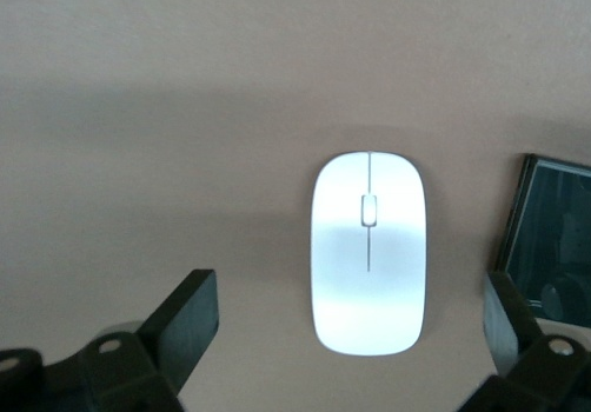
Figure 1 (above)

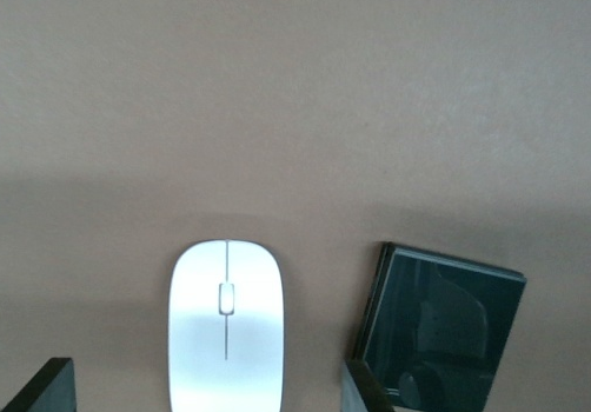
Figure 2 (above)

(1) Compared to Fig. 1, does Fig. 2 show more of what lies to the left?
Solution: No.
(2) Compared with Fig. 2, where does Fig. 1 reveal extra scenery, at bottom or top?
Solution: Bottom.
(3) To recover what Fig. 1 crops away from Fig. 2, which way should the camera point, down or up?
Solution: Up.
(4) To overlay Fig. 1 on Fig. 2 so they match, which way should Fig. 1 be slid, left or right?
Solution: Left.
